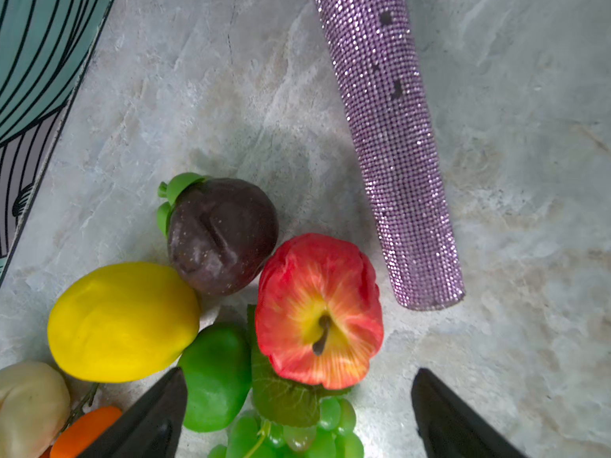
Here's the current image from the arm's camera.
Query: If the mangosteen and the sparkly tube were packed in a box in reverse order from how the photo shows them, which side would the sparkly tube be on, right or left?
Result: left
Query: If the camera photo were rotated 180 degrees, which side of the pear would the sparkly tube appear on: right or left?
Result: left
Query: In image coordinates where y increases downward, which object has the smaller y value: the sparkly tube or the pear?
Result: the sparkly tube
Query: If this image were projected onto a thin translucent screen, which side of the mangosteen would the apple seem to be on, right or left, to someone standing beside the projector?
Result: right
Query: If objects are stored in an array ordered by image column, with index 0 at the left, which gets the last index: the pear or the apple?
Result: the apple
